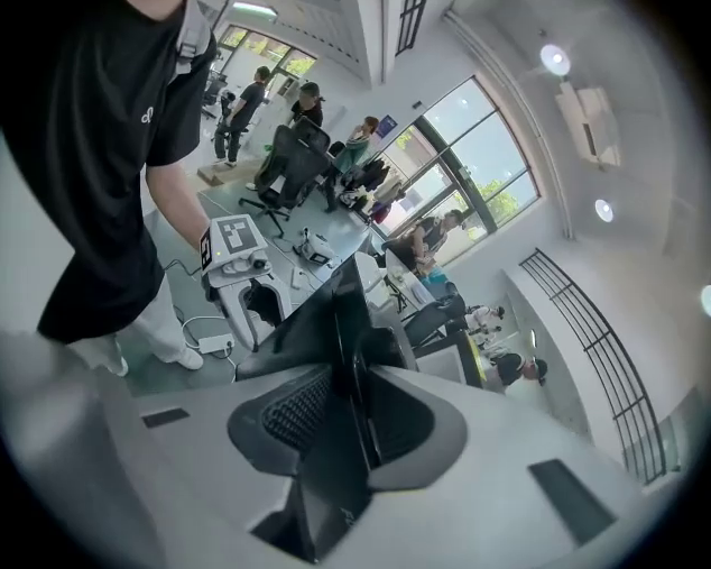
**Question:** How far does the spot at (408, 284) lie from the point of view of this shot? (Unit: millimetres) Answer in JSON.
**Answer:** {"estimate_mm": 1782}

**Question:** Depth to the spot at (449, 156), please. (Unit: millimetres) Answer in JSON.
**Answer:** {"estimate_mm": 3053}

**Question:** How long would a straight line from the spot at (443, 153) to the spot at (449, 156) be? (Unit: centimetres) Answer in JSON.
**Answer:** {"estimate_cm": 16.0}

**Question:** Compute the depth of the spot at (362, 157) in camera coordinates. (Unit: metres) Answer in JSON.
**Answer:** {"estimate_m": 3.214}

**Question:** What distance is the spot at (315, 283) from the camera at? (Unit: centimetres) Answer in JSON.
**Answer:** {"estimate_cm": 190.0}

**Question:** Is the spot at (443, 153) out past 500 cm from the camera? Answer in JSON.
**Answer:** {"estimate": false}

